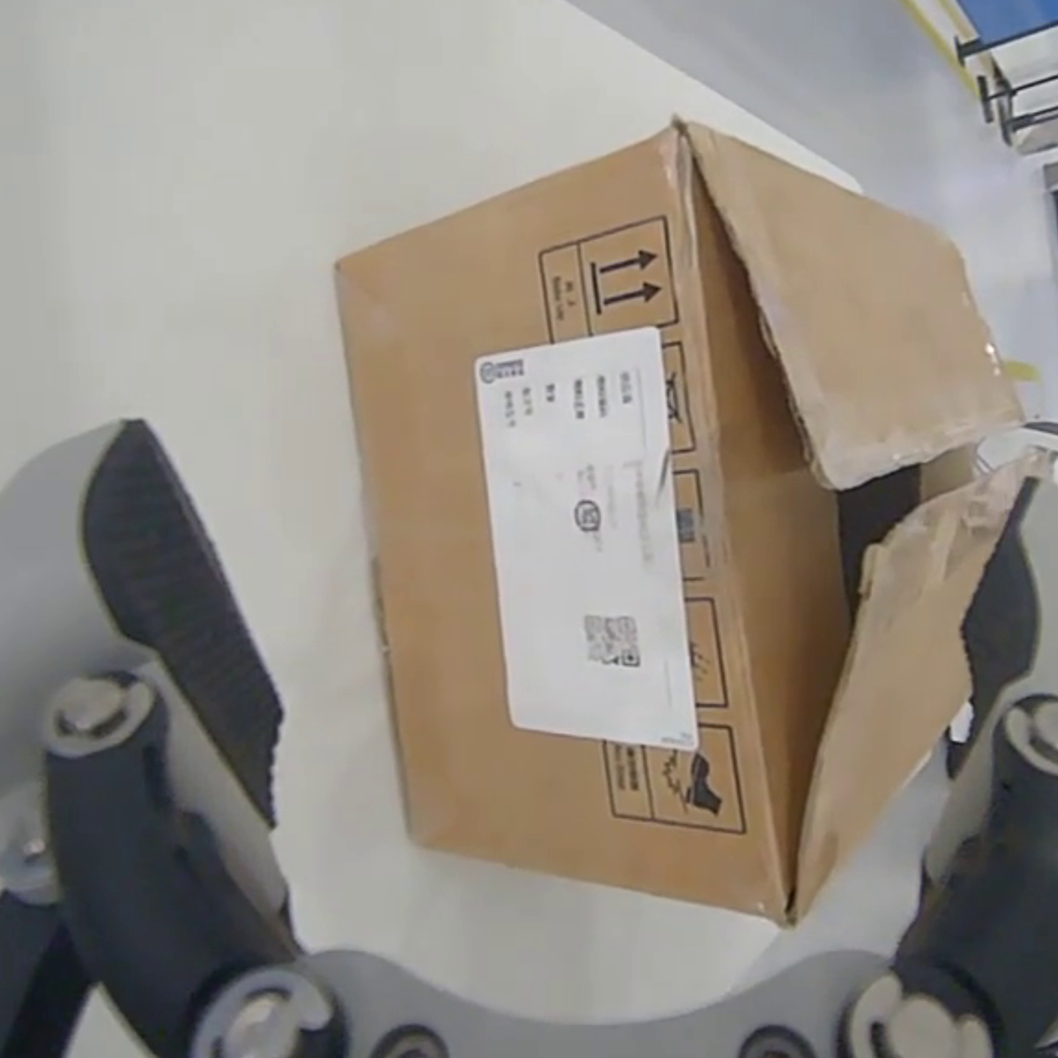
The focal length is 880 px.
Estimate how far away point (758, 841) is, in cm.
25.8
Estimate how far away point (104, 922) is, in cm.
7.1
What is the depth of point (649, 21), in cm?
183.7
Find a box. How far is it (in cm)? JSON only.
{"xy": [577, 618], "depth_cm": 30.3}
